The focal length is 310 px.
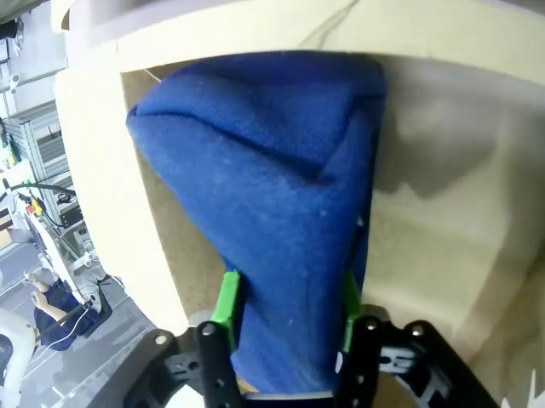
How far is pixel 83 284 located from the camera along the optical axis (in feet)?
5.647

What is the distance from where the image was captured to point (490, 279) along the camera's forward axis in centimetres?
14.1

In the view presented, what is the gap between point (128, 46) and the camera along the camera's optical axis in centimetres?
9.9

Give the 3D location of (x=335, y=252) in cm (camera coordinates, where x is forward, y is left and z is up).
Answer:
(9.7, -2.0, -1.4)

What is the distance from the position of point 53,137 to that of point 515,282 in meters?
2.492

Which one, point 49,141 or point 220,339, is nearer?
point 220,339

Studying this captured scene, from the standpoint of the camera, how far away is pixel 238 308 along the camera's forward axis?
0.116 m

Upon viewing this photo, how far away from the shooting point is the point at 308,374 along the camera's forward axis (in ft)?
0.390

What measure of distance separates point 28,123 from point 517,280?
1.761 meters

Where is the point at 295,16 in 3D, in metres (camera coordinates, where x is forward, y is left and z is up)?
(0.066, -0.006, 0.048)

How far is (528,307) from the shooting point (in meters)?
0.111

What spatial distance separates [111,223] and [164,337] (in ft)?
0.524

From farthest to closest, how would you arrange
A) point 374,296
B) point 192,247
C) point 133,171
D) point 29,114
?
1. point 29,114
2. point 374,296
3. point 192,247
4. point 133,171

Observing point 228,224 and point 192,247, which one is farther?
point 192,247

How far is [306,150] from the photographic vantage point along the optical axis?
0.093 metres

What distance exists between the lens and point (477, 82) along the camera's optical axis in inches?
4.14

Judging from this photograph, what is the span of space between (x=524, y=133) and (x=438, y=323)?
134 mm

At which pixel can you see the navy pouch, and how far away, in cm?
(281, 230), 9.6 cm
